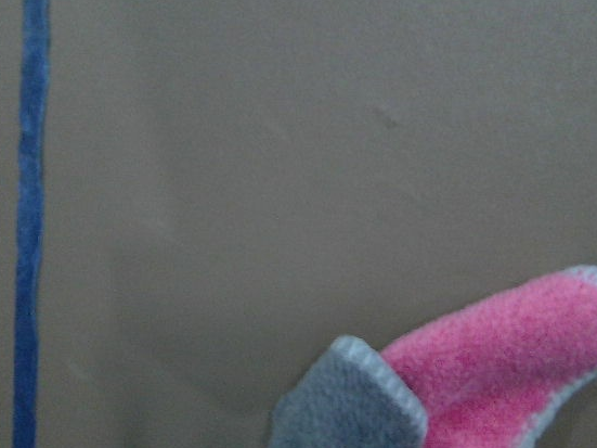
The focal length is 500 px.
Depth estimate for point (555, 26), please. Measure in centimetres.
12.1
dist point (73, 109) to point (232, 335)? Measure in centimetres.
8.4
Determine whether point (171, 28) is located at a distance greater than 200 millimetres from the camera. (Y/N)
N
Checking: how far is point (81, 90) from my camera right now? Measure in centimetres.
15.2
